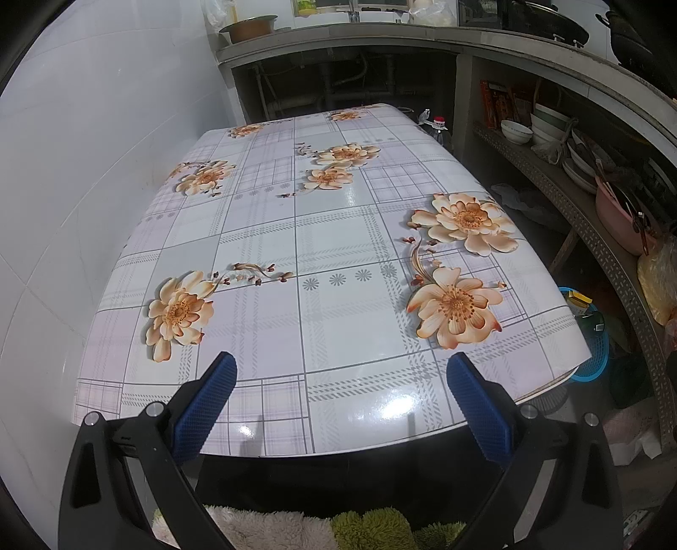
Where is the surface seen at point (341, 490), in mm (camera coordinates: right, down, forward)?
(2, 139, 135)

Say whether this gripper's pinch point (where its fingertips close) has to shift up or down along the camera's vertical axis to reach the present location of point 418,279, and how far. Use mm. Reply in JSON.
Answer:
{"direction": "up", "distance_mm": 40}

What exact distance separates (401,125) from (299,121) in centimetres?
26.9

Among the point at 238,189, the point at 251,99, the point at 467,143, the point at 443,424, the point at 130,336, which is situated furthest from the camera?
the point at 251,99

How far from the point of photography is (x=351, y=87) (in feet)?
3.642

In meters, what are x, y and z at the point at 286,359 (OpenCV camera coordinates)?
(-0.041, 0.059, 0.196)

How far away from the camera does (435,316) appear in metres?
0.205

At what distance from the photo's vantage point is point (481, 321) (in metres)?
0.195

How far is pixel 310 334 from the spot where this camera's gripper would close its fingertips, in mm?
81

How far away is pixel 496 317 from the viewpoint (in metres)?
0.194

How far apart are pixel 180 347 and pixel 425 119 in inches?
52.85

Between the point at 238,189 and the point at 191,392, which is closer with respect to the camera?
the point at 191,392

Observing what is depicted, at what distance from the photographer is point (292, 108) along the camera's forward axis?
1303mm

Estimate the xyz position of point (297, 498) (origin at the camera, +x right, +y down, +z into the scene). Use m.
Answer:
(-0.028, 0.148, 0.134)

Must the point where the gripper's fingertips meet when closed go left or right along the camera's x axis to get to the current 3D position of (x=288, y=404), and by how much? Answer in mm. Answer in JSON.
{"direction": "left", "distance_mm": 36}

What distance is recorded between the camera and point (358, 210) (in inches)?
11.84

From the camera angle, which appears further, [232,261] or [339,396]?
[232,261]

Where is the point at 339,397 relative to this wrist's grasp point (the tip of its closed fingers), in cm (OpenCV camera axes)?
(0.1, 4.6, 4.4)

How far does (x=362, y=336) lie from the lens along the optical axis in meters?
0.203

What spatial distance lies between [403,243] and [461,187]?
0.147 m

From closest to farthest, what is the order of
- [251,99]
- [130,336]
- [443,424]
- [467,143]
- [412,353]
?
1. [443,424]
2. [412,353]
3. [130,336]
4. [467,143]
5. [251,99]

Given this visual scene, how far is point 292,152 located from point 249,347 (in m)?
0.377

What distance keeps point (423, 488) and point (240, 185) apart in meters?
0.446

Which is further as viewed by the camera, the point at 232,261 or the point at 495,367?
the point at 232,261

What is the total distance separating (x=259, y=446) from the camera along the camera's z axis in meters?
0.153

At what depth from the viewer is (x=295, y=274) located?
250 millimetres

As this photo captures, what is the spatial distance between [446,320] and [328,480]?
0.154m
